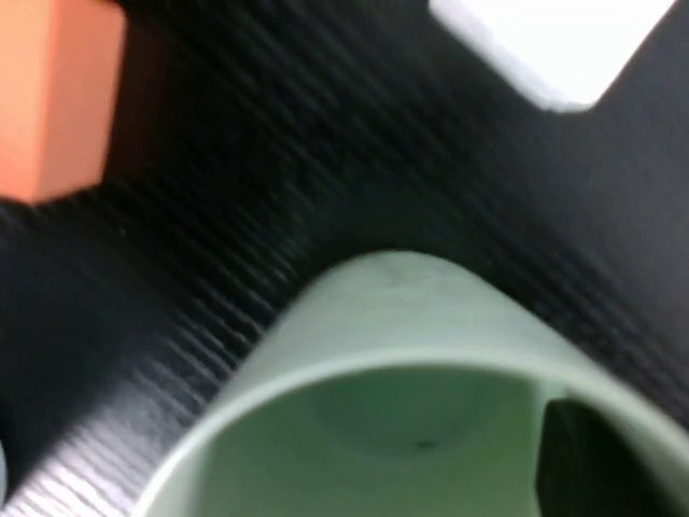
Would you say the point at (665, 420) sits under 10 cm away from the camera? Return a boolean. false
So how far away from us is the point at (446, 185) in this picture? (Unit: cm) about 17 cm
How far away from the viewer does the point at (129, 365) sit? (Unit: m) about 0.19 m
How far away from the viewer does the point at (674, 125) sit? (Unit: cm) about 17 cm
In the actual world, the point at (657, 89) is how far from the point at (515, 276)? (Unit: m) about 0.06 m
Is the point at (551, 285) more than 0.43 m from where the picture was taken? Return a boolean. false
